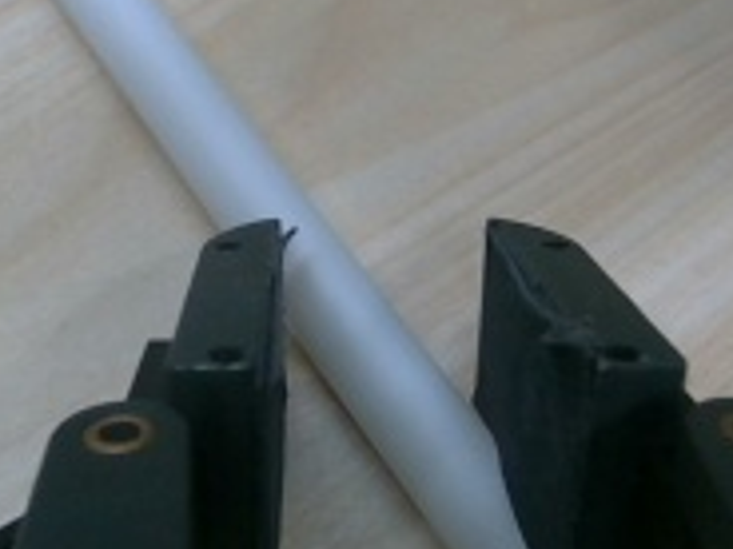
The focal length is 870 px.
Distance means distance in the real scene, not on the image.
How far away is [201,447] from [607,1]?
0.349 feet

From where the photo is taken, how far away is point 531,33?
13.9 centimetres

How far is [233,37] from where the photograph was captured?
135 mm

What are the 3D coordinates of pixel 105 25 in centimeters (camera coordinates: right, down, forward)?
(-3.9, -3.7, 12.6)

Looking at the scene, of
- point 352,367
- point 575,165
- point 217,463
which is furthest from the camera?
point 575,165

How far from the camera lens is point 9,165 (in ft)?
0.404

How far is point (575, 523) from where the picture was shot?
7.6 cm

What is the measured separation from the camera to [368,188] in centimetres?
12.5

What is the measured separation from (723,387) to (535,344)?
48mm

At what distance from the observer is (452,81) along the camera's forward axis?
134 millimetres

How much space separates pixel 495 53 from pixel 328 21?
2.7cm

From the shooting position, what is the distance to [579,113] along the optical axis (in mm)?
133

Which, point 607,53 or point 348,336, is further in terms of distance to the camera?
point 607,53

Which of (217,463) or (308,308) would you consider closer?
(217,463)

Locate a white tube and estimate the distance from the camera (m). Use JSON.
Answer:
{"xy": [225, 149], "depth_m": 0.118}

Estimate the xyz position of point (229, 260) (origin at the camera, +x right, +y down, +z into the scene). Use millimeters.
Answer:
(-14, -1, 87)

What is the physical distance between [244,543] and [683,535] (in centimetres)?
3.6

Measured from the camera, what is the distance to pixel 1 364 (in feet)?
0.365
